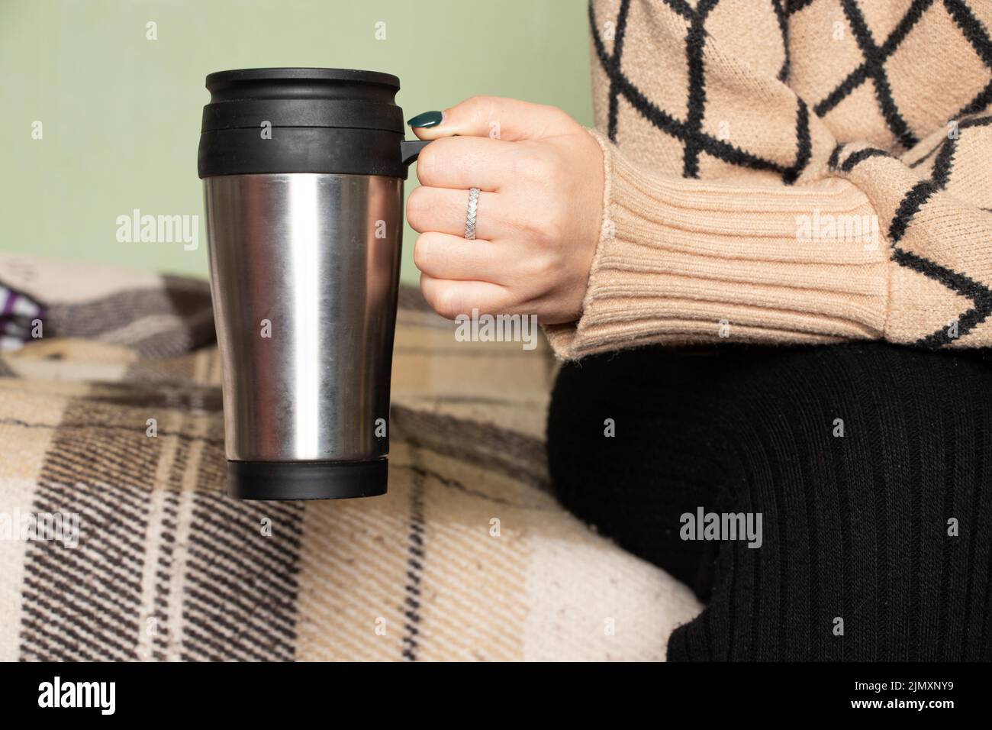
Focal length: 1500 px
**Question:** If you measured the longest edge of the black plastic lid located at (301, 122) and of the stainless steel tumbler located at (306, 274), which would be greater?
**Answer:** stainless steel tumbler

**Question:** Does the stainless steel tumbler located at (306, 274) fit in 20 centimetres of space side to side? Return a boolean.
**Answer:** true

